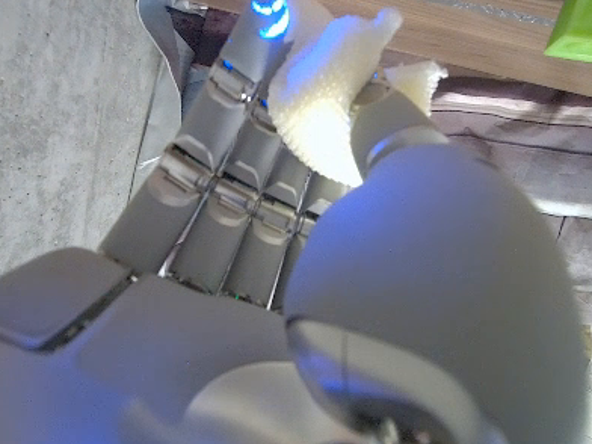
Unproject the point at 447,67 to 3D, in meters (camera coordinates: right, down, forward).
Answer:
(0.289, -0.277, 0.675)

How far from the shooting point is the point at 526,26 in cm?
44.6

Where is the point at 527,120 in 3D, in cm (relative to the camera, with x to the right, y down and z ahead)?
(45.4, -18.7, 70.8)

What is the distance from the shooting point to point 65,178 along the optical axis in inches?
19.91

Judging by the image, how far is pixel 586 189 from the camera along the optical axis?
0.725 metres

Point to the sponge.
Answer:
(331, 85)

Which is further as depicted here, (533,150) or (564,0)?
(533,150)

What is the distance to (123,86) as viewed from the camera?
1.938 feet

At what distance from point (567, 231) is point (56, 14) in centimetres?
98.0

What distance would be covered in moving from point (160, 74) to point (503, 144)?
729 mm

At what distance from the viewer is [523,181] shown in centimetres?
74.2

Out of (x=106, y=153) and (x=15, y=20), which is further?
(x=106, y=153)

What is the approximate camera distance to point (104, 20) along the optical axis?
50.3 centimetres

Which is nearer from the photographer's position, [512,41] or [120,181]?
[512,41]

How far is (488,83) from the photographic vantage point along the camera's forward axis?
67.8 centimetres

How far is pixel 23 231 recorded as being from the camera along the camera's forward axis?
45.1 cm

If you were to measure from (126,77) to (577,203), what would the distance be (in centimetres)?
91.2

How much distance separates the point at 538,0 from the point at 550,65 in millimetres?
225
